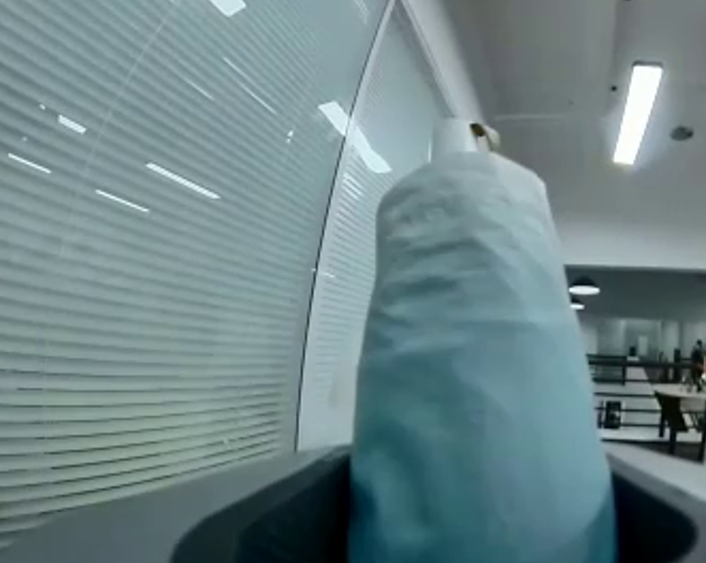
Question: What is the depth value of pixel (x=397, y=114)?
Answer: 117.7 centimeters

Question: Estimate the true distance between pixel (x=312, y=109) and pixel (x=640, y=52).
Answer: 305.2 centimeters

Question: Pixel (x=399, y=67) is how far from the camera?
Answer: 116.3 centimeters

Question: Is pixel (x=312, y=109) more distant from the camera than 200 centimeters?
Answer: No

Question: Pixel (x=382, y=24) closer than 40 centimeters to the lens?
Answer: No

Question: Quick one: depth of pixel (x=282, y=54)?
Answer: 69.5 centimeters

